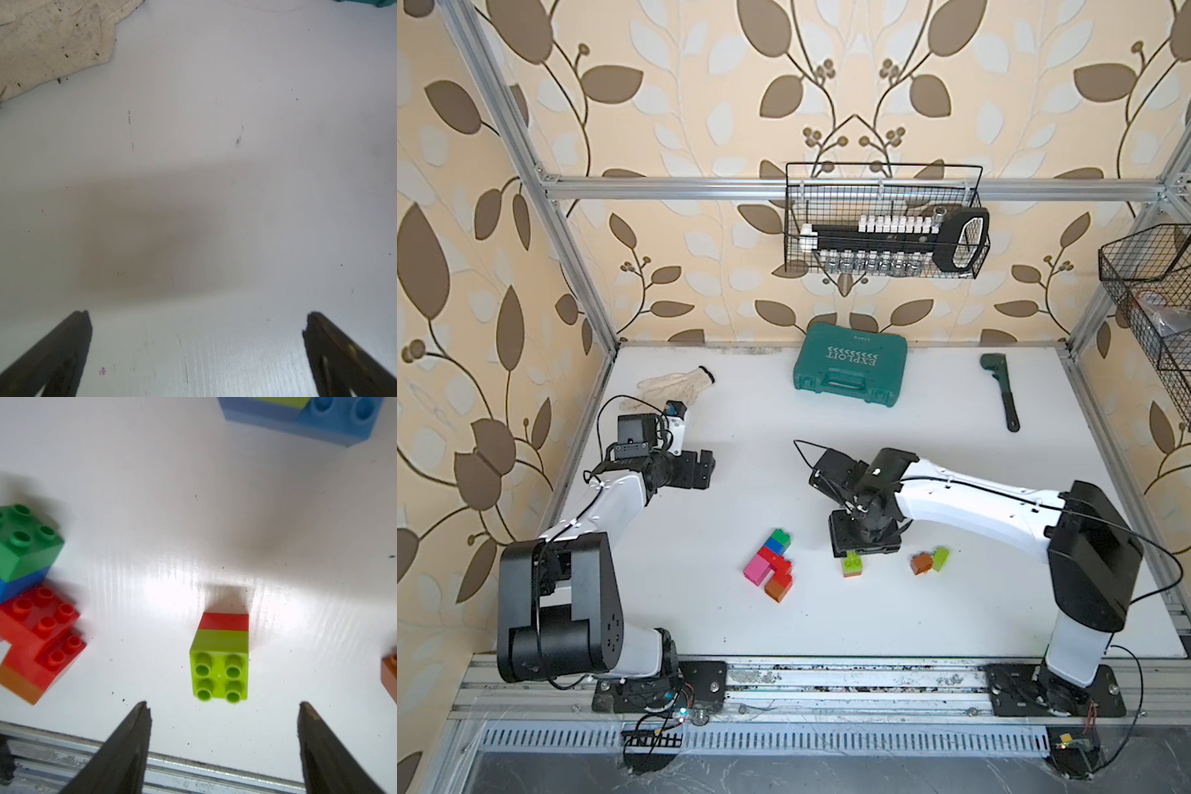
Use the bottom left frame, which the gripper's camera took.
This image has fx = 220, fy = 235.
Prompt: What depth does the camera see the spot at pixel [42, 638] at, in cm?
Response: About 14.9 cm.

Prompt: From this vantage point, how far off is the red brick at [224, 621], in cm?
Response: About 14.2 cm.

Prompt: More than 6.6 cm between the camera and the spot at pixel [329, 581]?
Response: Yes.

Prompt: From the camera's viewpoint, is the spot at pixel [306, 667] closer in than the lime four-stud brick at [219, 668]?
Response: No.

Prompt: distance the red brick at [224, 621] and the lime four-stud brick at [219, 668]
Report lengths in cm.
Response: About 3.0 cm.

